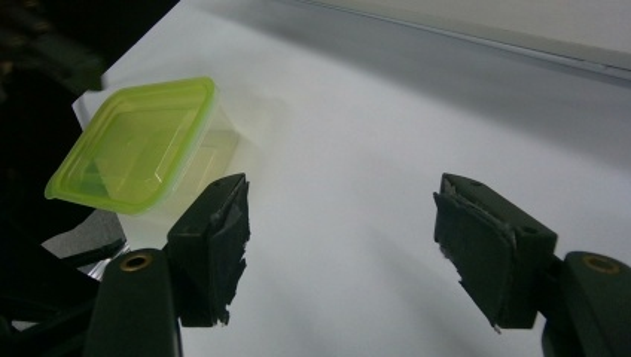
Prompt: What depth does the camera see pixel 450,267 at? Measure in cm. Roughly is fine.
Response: 15

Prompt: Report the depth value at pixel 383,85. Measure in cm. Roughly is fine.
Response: 23

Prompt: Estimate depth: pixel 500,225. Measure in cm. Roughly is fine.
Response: 7

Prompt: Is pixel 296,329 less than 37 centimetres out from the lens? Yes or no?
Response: Yes

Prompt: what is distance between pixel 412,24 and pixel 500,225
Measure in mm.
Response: 209

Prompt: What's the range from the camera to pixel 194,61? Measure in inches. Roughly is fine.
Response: 14

